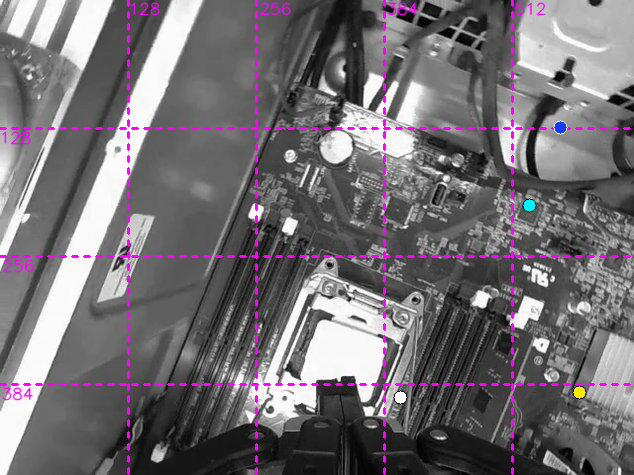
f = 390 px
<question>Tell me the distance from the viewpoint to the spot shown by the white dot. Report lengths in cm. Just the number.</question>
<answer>23.2</answer>
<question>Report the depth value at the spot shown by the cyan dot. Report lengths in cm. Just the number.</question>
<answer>23.5</answer>
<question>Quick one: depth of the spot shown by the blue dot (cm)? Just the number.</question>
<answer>25.0</answer>
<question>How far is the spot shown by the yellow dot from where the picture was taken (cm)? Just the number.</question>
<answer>22.8</answer>
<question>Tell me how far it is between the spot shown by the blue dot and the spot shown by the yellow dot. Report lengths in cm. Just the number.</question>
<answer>16.4</answer>
